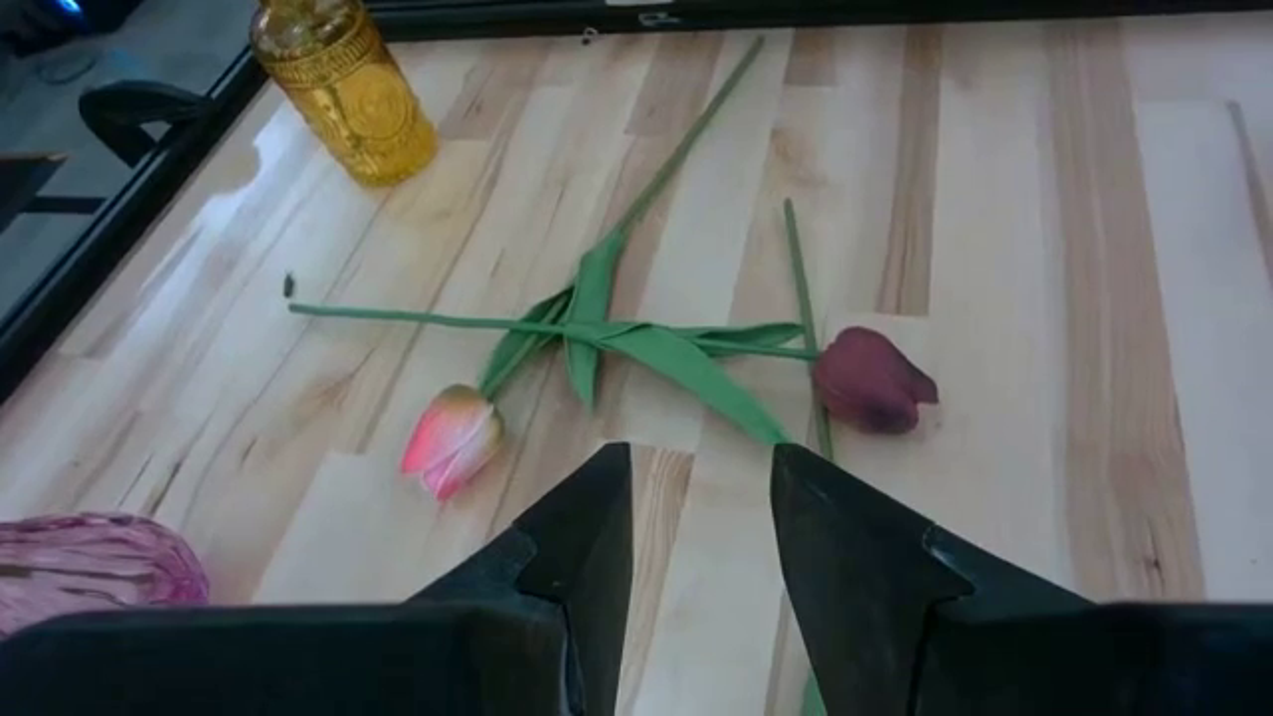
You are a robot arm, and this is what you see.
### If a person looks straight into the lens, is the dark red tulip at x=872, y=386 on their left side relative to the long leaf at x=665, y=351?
yes

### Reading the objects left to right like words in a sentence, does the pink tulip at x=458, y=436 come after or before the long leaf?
before

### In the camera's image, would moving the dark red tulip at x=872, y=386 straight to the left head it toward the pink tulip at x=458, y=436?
yes

